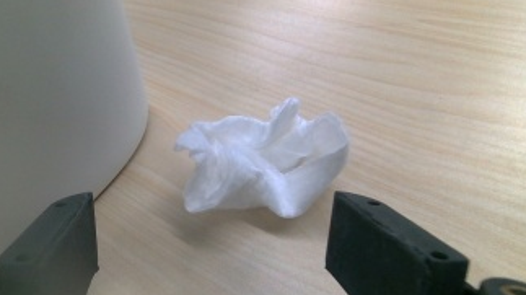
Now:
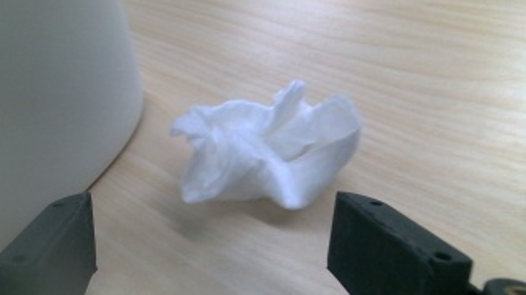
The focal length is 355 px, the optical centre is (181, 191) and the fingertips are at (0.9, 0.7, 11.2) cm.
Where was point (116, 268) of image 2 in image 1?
[123, 272]
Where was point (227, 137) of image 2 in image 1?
[226, 151]
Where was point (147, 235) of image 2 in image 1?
[152, 242]
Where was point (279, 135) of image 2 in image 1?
[275, 149]
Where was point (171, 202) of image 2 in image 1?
[175, 212]
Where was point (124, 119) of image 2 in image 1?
[129, 133]
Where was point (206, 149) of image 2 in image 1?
[207, 162]
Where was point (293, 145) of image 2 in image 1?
[289, 158]
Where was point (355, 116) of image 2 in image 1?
[344, 132]
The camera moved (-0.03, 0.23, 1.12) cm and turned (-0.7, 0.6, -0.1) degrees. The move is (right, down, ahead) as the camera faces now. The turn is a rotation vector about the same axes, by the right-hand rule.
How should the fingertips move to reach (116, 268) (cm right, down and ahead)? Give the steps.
In image 1: (123, 272)
Lens distortion: small
Without the rotation = (123, 272) rotated by (0.7, -0.6, 0.1) degrees = (119, 267)
Shift in x = 119 - 116 = 3 px, too small to triangulate
Depth ≈ 15.7 cm
Right of the camera = (x - centre x) · depth / focal length = (116 - 181) · 15.7 / 355 = -2.9 cm
Down from the camera = (y - centre y) · depth / focal length = (268 - 191) · 15.7 / 355 = 3.4 cm
From the fingertips = (right, down, depth) - fingertips = (-2.9, 3.4, 15.7) - (0.9, 0.7, 11.2) = (-3.8, 2.7, 4.5) cm
Between the fingers? no
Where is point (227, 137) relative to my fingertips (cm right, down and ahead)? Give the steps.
In image 1: (226, 151)
Lens distortion: small, but there's too little parallax to triangulate reliably
Depth ≈ 14.8 cm
Right of the camera = (x - centre x) · depth / focal length = (227 - 181) · 14.8 / 355 = 1.9 cm
Down from the camera = (y - centre y) · depth / focal length = (137 - 191) · 14.8 / 355 = -2.3 cm
From the fingertips = (right, down, depth) - fingertips = (1.9, -2.3, 14.8) - (0.9, 0.7, 11.2) = (1.0, -3.0, 3.6) cm
Between the fingers? no
